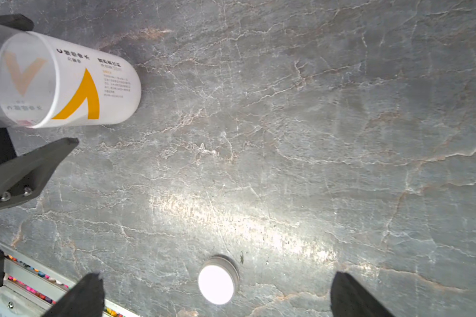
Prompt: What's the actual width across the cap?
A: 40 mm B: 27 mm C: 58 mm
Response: A: 40 mm

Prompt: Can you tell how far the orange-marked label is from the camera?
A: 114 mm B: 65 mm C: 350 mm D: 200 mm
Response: D: 200 mm

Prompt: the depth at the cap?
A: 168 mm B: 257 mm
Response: B: 257 mm

